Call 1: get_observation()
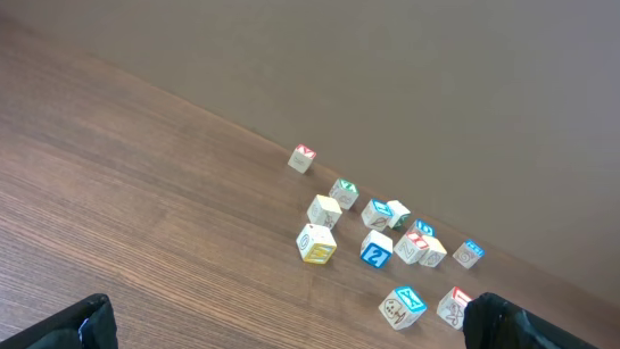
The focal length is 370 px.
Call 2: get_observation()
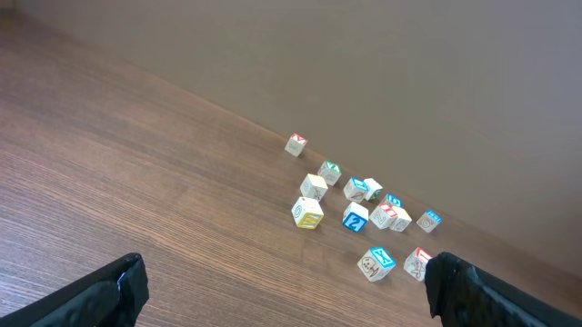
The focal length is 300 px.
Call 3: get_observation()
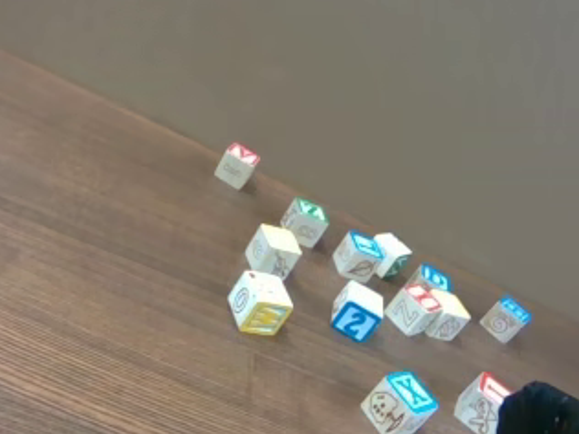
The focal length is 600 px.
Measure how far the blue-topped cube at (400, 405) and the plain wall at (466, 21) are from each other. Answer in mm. about 368mm
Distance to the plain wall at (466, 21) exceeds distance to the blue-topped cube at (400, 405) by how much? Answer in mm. about 187mm
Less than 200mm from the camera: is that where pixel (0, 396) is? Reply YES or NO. NO
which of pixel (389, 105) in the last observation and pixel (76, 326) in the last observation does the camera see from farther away pixel (389, 105) in the last observation
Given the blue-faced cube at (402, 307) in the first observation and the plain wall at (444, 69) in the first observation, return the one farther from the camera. the plain wall
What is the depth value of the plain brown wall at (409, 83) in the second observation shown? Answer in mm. about 563mm
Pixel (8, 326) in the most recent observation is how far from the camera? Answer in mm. about 303mm
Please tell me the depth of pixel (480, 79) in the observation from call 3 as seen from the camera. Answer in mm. about 598mm
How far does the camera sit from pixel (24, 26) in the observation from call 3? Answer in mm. about 566mm
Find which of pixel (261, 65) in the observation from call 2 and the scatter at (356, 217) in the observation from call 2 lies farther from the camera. pixel (261, 65) in the observation from call 2
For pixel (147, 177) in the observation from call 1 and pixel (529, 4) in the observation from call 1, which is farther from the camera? pixel (529, 4) in the observation from call 1
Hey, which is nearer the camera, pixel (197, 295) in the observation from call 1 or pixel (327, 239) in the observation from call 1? pixel (197, 295) in the observation from call 1
